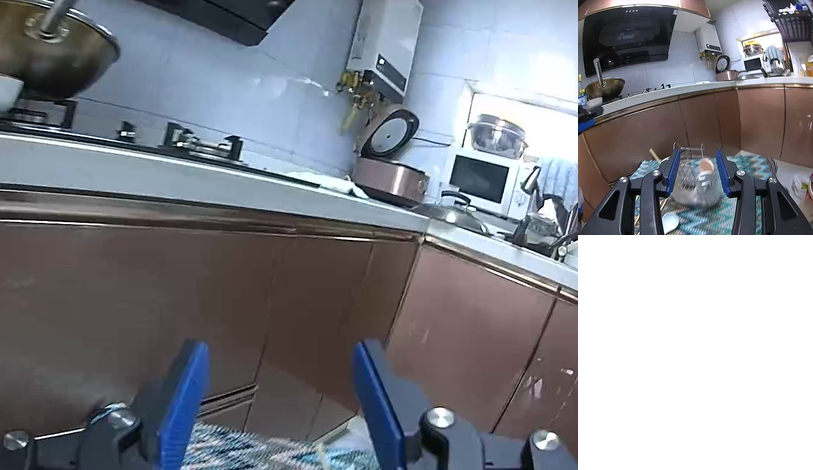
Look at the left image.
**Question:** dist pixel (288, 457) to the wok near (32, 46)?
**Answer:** 651 mm

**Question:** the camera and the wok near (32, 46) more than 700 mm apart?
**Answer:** no

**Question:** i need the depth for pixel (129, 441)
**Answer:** 69 mm

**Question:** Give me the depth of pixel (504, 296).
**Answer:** 913 mm

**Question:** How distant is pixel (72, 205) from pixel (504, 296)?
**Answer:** 1028 mm

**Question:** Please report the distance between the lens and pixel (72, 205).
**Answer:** 334 mm

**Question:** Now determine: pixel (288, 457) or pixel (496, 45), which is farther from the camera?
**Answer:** pixel (496, 45)

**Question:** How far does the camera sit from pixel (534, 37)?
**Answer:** 1288 mm

